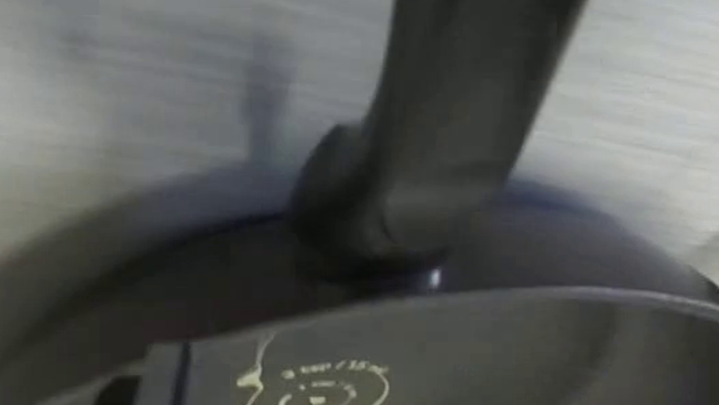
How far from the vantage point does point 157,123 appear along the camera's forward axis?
0.814ft

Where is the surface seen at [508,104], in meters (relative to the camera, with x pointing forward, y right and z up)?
(0.143, 0.021, 0.014)

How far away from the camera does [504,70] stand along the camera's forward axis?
0.136m

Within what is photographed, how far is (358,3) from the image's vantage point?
0.232 meters

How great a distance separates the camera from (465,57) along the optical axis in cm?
13.4

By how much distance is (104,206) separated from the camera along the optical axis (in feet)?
0.886

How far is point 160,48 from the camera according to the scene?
0.754 ft

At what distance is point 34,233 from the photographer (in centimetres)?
27.3

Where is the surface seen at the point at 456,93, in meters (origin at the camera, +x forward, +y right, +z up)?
(0.141, 0.013, 0.015)

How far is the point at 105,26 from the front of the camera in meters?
0.221

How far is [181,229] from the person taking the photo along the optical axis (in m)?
0.285
